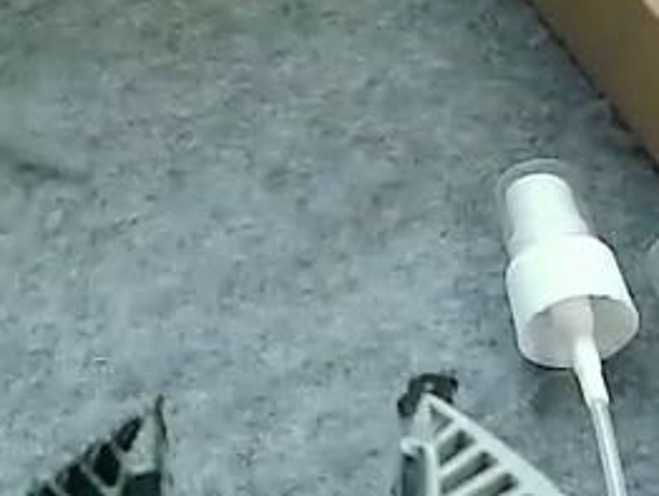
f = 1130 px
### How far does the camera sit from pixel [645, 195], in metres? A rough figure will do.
0.26

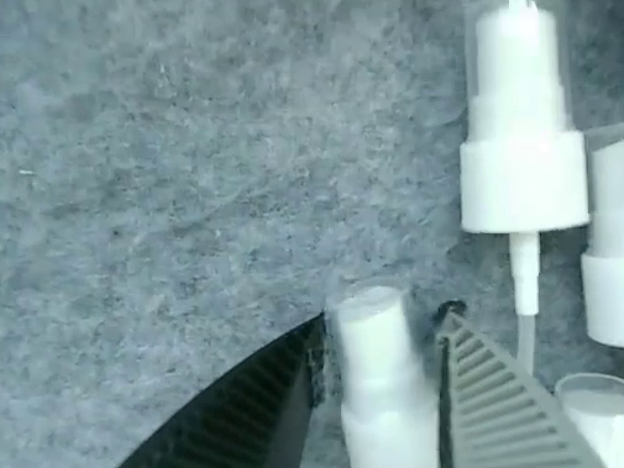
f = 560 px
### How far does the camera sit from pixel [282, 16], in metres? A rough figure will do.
0.11

